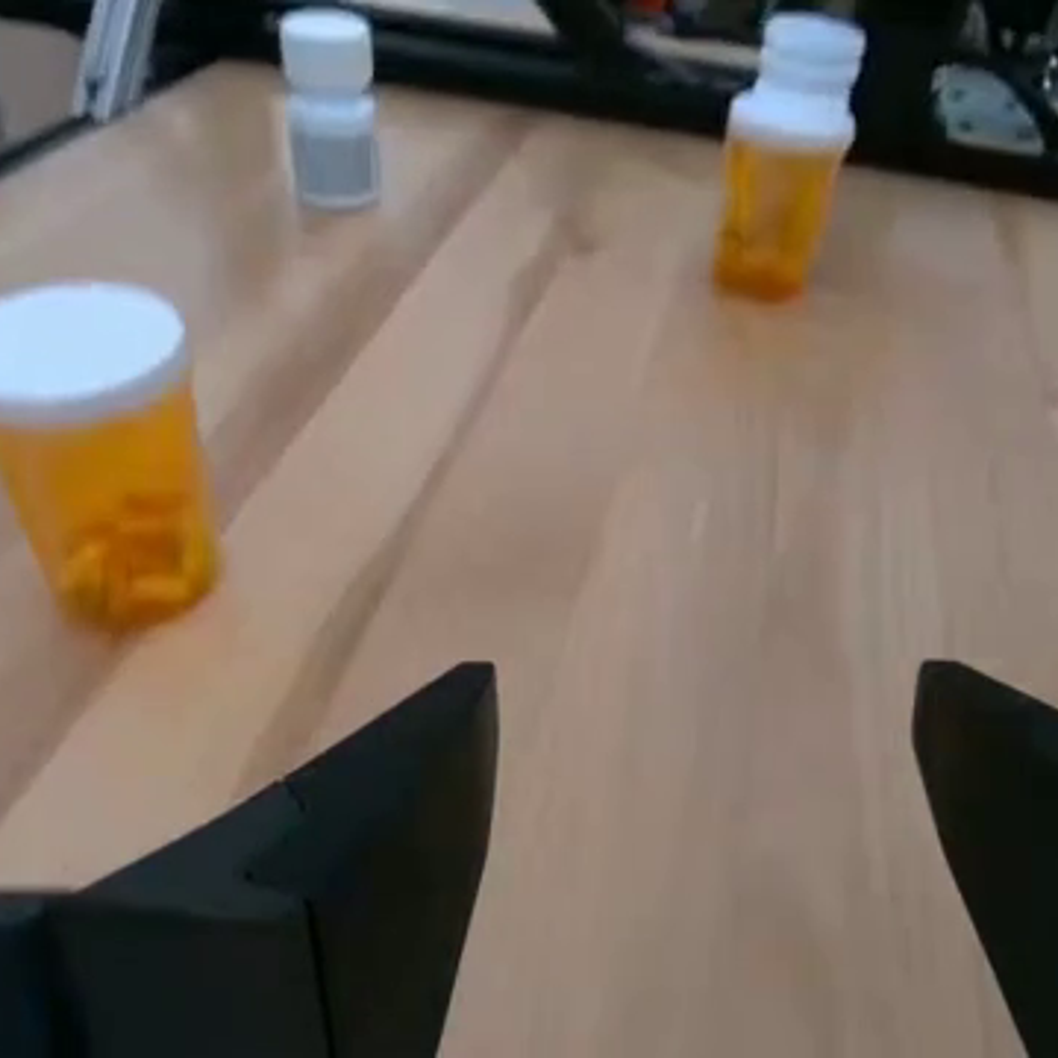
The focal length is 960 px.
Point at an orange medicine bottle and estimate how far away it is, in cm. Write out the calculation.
Position in the image: (789, 119)
Opposite edges: (727, 147), (840, 164)
Size in the image = √((840 - 727)² + (164 - 147)²) = 114 px
Actual size ≈ 4.1 cm
Distance = focal length · actual size / size in the image = 960 · 4.1 / 114 = 34.5 cm
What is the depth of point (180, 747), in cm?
19.7
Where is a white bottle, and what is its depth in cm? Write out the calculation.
Position in the image: (330, 157)
Opposite edges: (287, 112), (375, 107)
Size in the image = √((375 - 287)² + (112 - 107)²) = 88 px
Actual size ≈ 3.4 cm
Distance = focal length · actual size / size in the image = 960 · 3.4 / 88 = 37.1 cm
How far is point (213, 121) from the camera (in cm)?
45.0
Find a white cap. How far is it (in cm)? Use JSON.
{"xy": [63, 357], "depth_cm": 18.2}
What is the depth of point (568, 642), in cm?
23.0
